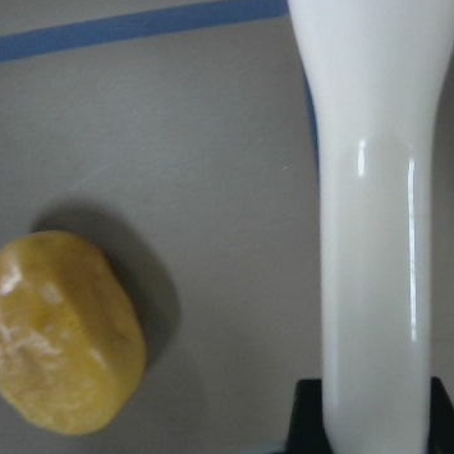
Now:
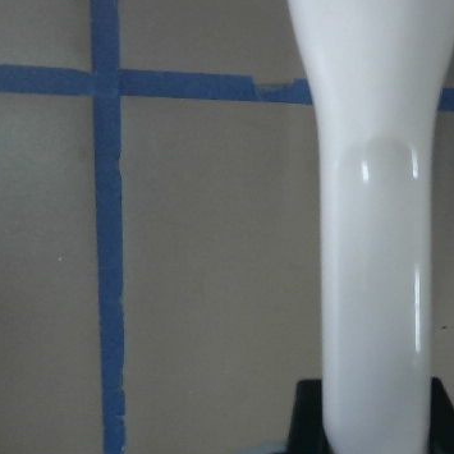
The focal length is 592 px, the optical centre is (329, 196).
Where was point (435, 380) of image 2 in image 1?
on the gripper
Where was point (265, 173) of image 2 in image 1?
hidden
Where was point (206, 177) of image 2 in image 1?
hidden
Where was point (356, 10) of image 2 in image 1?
moved
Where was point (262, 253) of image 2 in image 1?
hidden
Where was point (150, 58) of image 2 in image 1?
out of view
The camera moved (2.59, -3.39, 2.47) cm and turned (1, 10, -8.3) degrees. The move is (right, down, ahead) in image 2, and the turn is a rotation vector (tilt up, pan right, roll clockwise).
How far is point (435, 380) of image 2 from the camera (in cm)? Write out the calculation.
Match in image 1: it moves with the camera, so can't triangulate
Depth ≈ 15.4 cm
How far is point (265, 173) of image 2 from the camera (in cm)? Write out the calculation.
Match in image 1: hidden, so can't triangulate
Depth ≈ 24.6 cm
